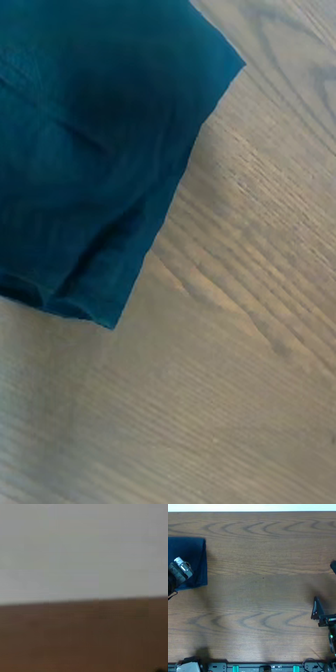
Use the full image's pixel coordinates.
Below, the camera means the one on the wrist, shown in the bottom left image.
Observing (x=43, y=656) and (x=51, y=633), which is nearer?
(x=43, y=656)

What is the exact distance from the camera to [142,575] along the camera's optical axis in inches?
23.28

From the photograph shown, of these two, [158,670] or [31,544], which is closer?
[158,670]

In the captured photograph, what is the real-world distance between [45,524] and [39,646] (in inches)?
10.46

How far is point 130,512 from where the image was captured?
21.47 inches

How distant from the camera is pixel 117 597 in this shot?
611 millimetres

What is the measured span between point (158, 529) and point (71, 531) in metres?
0.179

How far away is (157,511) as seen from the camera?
544 millimetres

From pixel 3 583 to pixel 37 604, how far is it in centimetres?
9.9

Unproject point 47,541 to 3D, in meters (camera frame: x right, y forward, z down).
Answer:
(-0.082, 0.567, -0.104)

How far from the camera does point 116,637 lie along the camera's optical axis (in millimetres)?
470

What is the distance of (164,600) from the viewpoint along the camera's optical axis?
59.8 cm

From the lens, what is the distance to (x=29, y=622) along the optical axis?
21.23 inches

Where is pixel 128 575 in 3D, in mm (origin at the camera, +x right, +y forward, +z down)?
(97, 592, -26)

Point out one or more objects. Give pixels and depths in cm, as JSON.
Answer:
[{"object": "pale wall", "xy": [49, 533], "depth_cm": 56.2}]

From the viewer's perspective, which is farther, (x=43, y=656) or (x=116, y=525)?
(x=116, y=525)

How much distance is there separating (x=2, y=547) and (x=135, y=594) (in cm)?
32.5

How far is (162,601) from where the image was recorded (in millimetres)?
590
